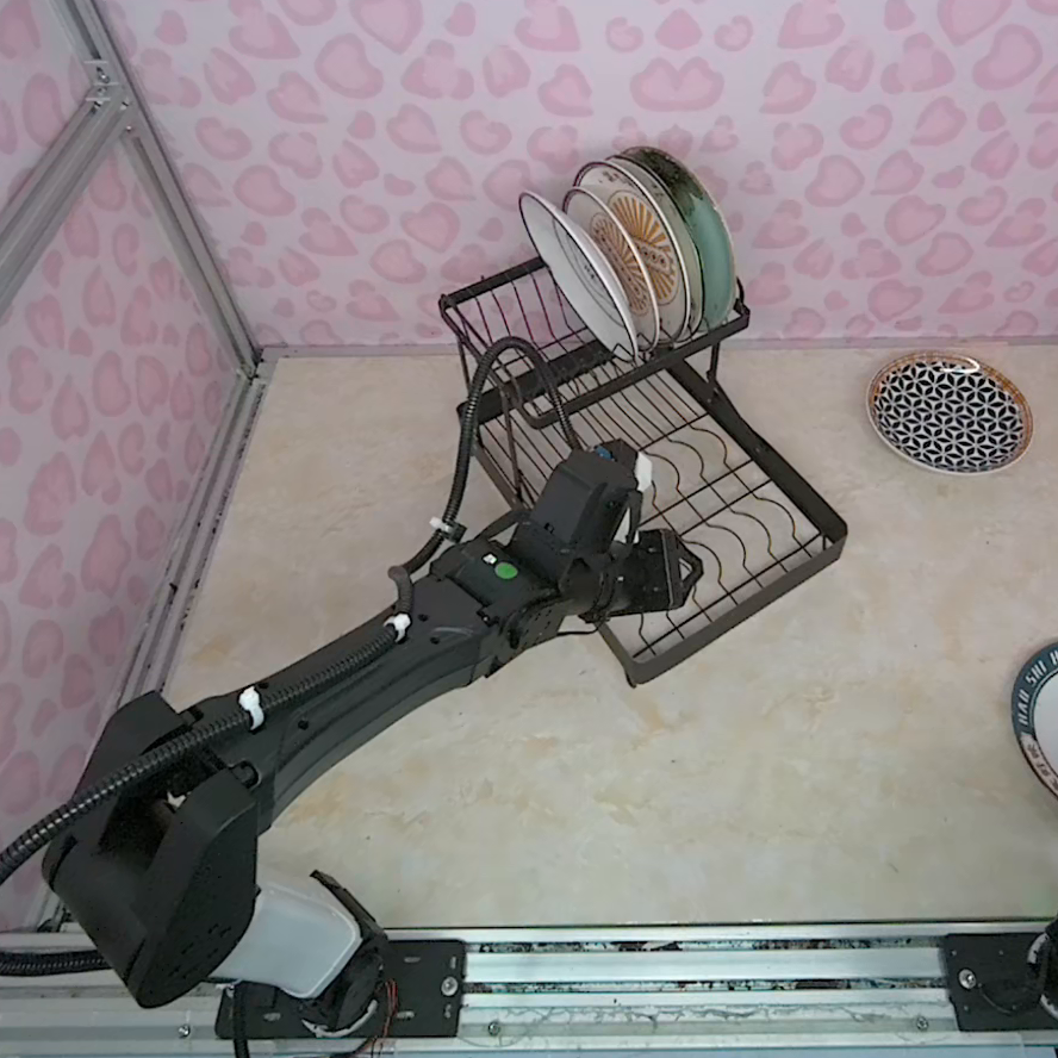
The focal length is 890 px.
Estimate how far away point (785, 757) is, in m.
0.88
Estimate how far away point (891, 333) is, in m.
1.26
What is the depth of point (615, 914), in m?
0.79
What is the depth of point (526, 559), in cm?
64.3
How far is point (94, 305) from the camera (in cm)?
95.2
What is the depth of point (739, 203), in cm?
109.7
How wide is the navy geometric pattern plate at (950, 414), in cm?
20.3
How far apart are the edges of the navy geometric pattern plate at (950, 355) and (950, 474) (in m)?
0.17
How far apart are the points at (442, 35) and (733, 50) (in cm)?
30.8
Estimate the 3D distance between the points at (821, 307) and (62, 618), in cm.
96.3
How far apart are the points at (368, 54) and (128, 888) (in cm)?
80.8
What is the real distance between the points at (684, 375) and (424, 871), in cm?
62.7
